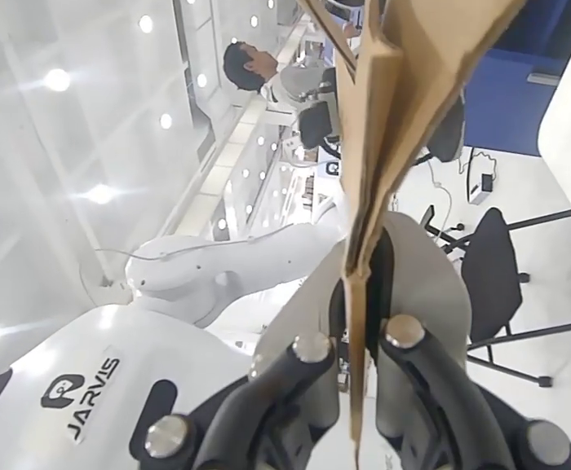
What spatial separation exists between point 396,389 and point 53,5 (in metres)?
5.242

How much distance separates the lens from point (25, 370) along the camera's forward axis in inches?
15.25

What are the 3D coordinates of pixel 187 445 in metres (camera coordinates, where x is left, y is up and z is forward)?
(0.017, -0.038, 0.072)

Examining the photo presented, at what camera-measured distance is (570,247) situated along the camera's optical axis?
1.557 metres

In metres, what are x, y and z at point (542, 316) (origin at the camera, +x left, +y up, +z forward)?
(-1.215, -0.383, 1.674)

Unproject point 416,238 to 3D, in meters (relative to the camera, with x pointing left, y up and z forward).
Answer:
(-0.038, -0.001, 0.107)

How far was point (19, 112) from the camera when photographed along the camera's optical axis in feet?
13.158

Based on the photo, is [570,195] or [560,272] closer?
[570,195]

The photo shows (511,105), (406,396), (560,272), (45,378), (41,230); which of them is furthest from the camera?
(41,230)

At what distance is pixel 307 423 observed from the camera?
0.082 metres

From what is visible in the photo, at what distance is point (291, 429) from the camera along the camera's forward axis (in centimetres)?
7.9

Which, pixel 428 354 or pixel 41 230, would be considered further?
pixel 41 230

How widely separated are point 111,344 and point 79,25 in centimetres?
509.0

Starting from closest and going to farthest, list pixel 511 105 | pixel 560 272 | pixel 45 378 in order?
pixel 45 378, pixel 511 105, pixel 560 272

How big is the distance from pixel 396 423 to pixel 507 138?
1.181 meters

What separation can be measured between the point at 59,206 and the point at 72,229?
28.7cm

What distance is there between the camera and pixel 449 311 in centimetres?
9.3

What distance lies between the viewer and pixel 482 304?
4.475ft

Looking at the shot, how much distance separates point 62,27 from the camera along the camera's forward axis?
424.5 centimetres

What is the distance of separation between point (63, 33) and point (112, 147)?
129.1 centimetres

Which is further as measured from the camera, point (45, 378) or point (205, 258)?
point (205, 258)

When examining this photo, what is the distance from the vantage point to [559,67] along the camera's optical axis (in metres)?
0.844

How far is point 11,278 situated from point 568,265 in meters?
4.731
